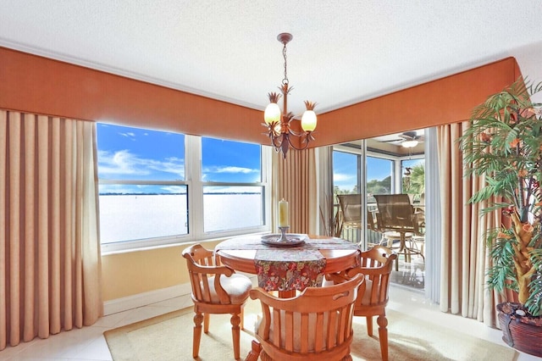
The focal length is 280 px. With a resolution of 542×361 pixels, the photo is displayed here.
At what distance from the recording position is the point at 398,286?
341cm

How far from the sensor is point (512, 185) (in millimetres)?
2113

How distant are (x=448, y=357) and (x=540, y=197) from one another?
1.35 metres

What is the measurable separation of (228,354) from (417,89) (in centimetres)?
314

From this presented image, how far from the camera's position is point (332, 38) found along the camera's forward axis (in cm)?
216

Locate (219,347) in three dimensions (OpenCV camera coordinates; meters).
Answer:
(-0.40, 1.31, 2.17)

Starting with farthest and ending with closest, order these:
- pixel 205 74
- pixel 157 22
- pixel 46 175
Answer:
1. pixel 205 74
2. pixel 46 175
3. pixel 157 22

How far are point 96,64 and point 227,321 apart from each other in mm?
2702

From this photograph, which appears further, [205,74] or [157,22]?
[205,74]

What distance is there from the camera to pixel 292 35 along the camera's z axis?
211 centimetres

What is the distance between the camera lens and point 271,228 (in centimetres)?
404

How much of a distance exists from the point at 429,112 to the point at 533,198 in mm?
1200

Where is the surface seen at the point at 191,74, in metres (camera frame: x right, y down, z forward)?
(-0.82, -1.09, 2.86)

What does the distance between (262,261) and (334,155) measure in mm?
2774

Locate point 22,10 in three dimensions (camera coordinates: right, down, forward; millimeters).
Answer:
(-1648, -1126, 1831)

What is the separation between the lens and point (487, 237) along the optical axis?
2.37 metres

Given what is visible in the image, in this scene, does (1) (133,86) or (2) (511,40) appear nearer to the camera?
(2) (511,40)

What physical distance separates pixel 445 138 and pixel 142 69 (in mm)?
3107

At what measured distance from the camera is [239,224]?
3910 millimetres

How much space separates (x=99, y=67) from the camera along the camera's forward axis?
2.62 meters

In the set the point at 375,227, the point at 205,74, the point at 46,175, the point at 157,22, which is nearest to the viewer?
the point at 157,22

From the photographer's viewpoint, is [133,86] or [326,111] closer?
[133,86]

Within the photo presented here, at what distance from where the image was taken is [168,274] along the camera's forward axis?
3150 millimetres
